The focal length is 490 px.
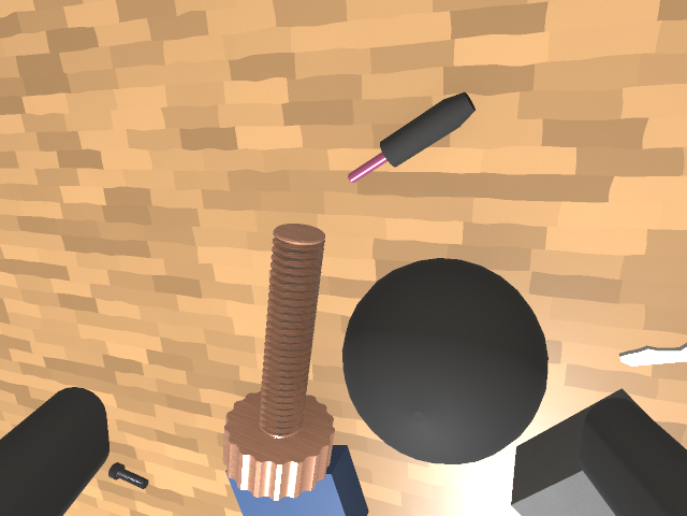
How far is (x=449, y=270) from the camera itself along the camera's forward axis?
0.151 metres

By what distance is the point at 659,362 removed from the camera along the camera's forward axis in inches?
6.71

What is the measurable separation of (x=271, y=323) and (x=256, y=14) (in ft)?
0.384

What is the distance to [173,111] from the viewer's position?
0.214 metres

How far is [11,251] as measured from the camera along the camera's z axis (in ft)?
0.935

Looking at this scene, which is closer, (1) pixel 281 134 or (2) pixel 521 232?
(2) pixel 521 232

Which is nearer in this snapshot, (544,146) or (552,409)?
(544,146)

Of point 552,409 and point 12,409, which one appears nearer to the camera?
point 552,409

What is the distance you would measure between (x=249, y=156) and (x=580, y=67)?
0.415 ft

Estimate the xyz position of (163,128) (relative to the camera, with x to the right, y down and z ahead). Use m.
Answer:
(-0.080, -0.057, 0.219)

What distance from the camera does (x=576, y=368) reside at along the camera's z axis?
18.5 cm

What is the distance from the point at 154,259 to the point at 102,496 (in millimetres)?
193

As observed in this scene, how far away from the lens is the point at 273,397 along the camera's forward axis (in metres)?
0.203

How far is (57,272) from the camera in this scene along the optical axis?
27.6cm

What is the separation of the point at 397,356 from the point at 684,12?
0.127 meters

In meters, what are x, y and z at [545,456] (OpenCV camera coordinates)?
(0.075, 0.074, 0.183)

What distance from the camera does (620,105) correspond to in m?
0.153
